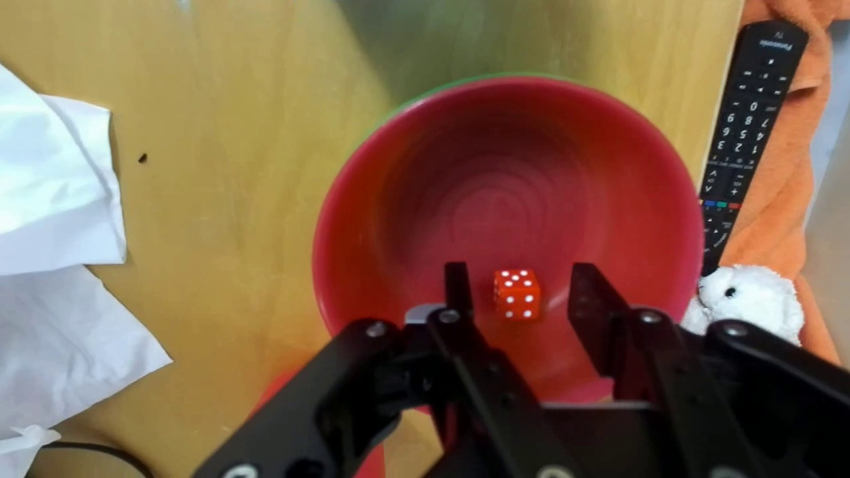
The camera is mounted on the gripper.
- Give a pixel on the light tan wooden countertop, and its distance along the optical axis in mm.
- x=220, y=200, 194 millimetres
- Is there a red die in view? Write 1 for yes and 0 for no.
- 1
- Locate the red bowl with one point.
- x=491, y=165
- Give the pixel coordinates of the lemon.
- I don't see the lemon anywhere in the frame.
